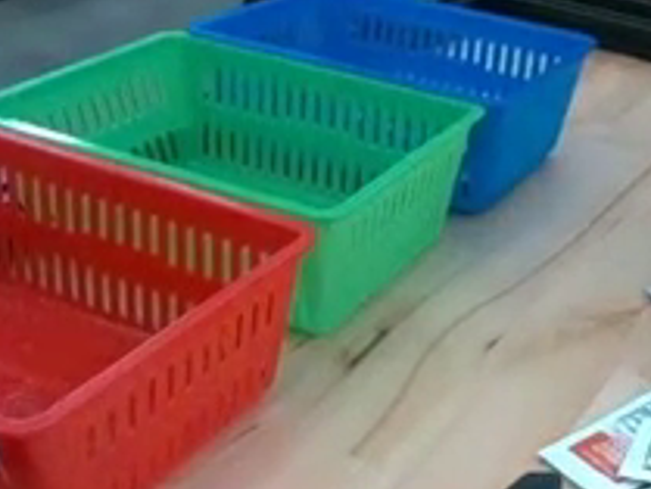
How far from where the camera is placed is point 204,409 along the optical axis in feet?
0.994

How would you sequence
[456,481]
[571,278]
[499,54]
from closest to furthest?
[456,481] → [571,278] → [499,54]

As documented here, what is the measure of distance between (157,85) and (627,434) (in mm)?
256

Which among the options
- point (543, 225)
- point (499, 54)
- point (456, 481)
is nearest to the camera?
point (456, 481)

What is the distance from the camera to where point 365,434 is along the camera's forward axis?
318 mm

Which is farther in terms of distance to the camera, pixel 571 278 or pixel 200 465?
pixel 571 278

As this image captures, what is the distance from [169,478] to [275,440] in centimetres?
3.2

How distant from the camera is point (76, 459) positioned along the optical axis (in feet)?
0.848

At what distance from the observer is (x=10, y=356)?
36.0 cm

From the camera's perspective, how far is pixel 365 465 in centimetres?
30.5

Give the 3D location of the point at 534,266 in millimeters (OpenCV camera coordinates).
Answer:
(84, 8, 404)

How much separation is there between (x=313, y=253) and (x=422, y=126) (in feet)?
0.341

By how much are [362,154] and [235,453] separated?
0.536 feet

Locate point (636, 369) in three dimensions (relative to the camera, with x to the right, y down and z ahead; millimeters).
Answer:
(108, 43, 340)

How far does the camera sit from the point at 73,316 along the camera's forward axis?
0.380 m

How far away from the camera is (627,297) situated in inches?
15.05

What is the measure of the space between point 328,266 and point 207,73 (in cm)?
15.8

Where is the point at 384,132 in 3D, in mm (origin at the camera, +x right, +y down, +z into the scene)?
(26, -46, 428)

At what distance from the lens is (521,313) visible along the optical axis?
37.4cm

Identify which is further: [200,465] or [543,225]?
[543,225]

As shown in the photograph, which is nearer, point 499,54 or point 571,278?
point 571,278

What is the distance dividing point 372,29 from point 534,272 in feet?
0.645

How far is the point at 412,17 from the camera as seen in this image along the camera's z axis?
53.0cm
